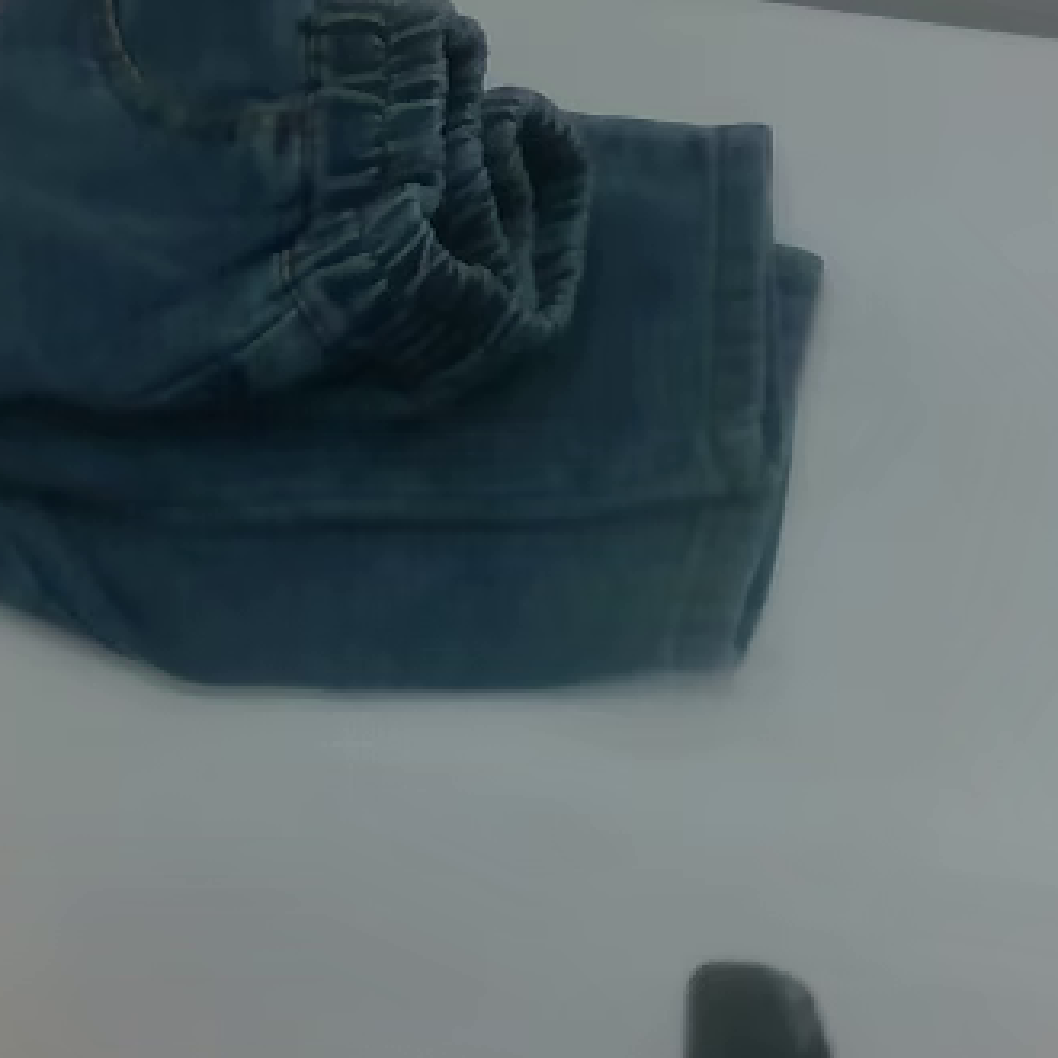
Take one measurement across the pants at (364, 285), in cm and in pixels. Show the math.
Physical size ≈ 22.0 cm
Opposite edges: (208, 682), (470, 17)
Size in pixels = √((470 - 208)² + (682 - 17)²) = 715 px
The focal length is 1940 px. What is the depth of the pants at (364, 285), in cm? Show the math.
Distance = focal length × physical size / size in pixels = 1940 × 22.0 / 715 = 59.7 cm
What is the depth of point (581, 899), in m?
0.517
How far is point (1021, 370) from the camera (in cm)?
64.0
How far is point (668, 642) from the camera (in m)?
0.564
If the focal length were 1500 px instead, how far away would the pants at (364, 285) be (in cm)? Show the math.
Distance = focal length × physical size / size in pixels = 1500 × 22.0 / 715 = 46.2 cm
